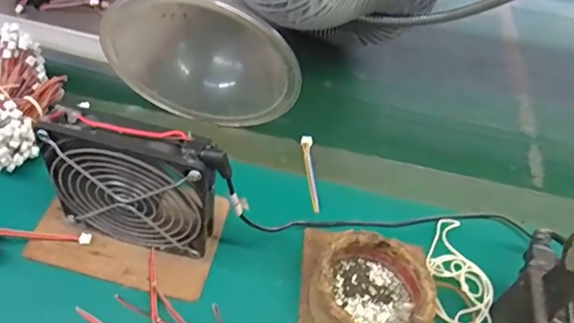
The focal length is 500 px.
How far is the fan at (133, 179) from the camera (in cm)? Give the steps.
Endpoints: (36, 135), (231, 170)
Real span ~ 14.5 cm
Span in the image = sqrt((231 - 36)**2 + (170 - 135)**2) = 198 px
Depth = focal length * real span / span in the image = 500 * 14.5 / 198 = 36.6 cm
